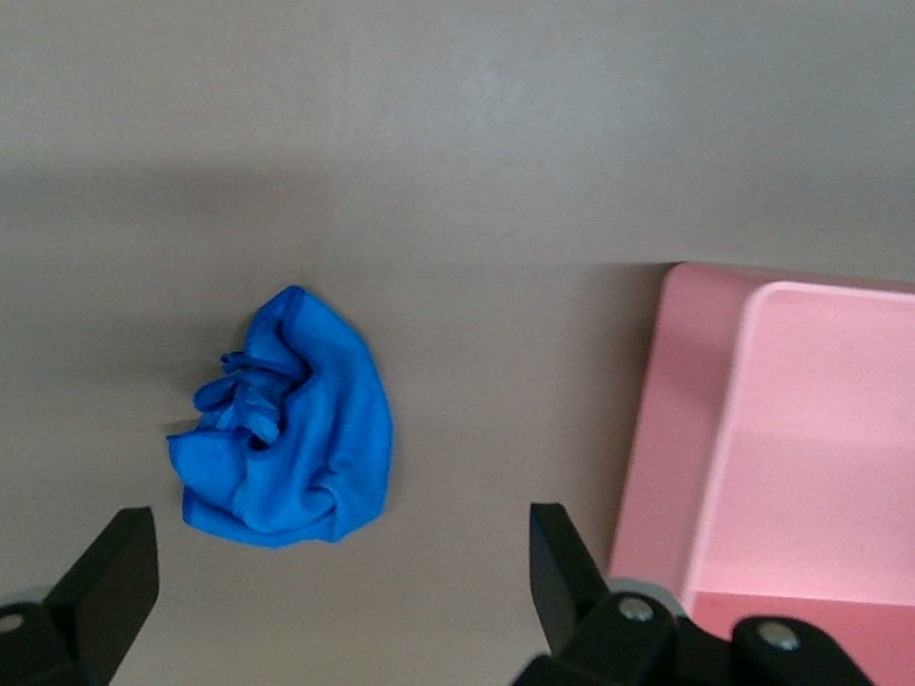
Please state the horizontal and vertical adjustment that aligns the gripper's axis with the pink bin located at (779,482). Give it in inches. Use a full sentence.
The sideways and vertical offset from the gripper's axis to the pink bin located at (779,482) is 10.6 inches to the right and 4.1 inches down.
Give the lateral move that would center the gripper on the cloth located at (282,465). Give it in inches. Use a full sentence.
The left/right displacement of the cloth relative to the tool tip is 1.7 inches to the left.
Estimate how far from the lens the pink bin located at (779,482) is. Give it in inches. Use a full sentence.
The pink bin has a depth from the camera of 16.9 inches.
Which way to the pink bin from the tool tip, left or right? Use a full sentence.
To center on the pink bin, the arm must translate right.
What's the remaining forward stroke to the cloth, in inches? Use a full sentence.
Along the gripper's pointing direction, the cloth lies ahead of the fingertips by 7.6 inches.
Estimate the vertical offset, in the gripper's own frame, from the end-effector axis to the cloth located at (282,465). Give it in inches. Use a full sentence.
For the arm to point straight at the cloth located at (282,465), its up/down shift in the tool frame is 2.6 inches down.
